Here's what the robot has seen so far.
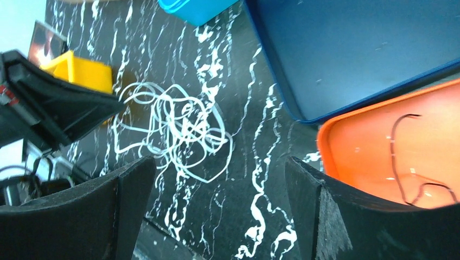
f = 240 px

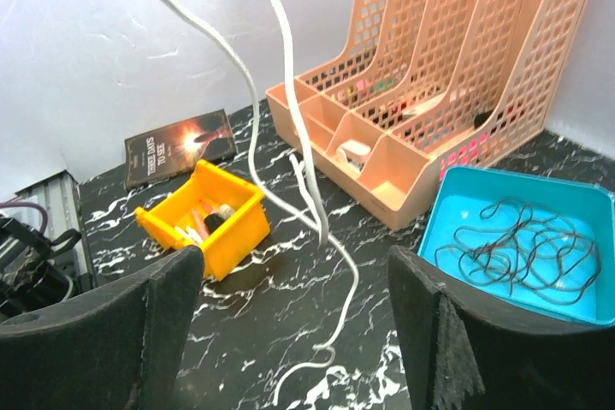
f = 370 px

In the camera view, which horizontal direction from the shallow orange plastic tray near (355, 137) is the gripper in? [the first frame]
left

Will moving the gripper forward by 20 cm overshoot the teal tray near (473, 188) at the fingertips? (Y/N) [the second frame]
N.

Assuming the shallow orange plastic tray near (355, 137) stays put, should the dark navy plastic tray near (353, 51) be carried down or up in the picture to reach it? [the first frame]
down

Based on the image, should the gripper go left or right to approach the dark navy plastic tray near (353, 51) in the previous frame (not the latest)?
right

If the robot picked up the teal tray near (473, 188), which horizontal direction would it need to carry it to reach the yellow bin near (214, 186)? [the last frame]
left

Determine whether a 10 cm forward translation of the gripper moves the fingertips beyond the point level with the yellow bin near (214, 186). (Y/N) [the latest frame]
N.

